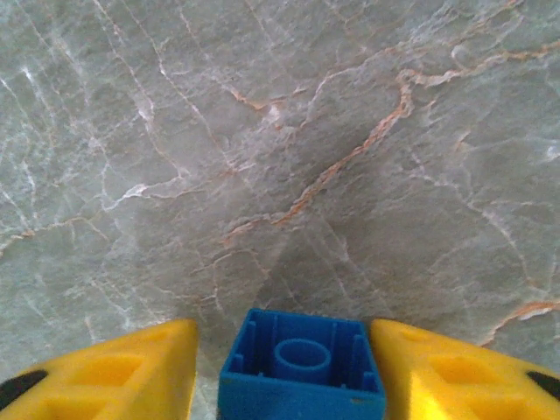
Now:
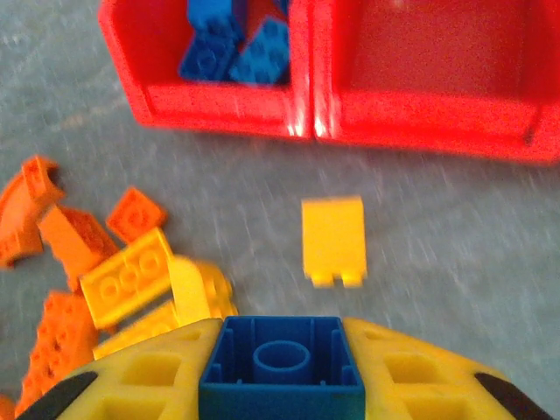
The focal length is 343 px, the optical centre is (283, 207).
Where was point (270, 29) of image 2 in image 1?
out of view
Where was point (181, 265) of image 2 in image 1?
out of view
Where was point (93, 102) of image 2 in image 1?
out of view
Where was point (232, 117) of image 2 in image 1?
out of view
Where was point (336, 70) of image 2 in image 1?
out of view
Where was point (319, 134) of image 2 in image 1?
out of view
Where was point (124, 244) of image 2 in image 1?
out of view
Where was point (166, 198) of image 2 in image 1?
out of view
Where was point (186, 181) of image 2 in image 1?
out of view
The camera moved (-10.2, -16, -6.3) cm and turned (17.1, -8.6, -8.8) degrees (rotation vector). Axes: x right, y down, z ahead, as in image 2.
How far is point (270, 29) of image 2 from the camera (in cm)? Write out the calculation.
Same point in image 1: out of view, so can't triangulate
Depth by eye: about 22.2 cm
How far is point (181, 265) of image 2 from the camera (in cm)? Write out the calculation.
Same point in image 1: out of view, so can't triangulate
Depth by eye: about 19.5 cm
